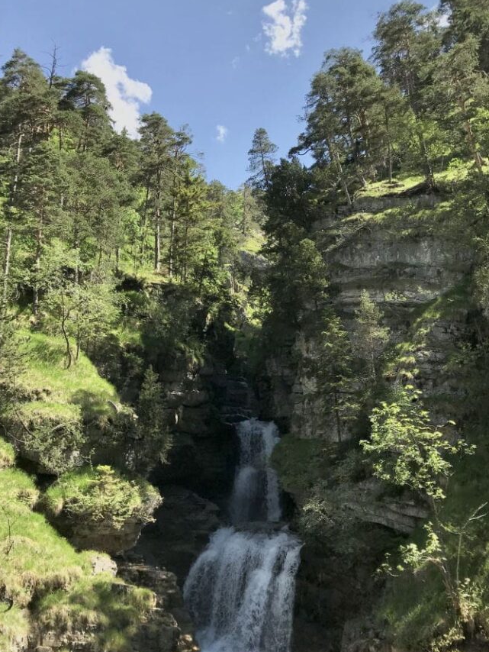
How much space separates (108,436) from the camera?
82.3 ft

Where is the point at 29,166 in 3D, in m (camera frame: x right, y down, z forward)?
(-15.58, -11.54, 33.50)

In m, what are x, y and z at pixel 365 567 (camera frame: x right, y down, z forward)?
(6.07, 12.08, 22.00)

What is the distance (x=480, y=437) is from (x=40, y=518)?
68.7ft

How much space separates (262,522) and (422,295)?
18616 mm

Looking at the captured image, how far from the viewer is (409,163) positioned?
34.4 metres

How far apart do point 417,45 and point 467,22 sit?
473 centimetres

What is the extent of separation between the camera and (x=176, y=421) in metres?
33.1

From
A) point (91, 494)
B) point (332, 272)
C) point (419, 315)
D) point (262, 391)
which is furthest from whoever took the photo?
point (262, 391)

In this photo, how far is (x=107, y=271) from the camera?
34.5 meters

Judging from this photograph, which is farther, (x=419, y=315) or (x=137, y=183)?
(x=137, y=183)

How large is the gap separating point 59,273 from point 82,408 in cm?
1027

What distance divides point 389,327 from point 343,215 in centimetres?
1180

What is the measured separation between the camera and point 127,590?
19.7 m

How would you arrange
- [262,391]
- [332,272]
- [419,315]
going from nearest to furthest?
1. [419,315]
2. [332,272]
3. [262,391]

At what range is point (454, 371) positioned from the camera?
24.1m

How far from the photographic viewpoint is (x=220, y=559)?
26.6 meters

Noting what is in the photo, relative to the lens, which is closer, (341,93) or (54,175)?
(54,175)

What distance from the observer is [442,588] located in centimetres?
1654

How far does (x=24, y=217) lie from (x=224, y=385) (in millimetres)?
21216

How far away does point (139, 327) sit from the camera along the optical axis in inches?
1338

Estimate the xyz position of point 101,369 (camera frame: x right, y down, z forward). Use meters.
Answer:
(-9.46, 2.89, 30.03)
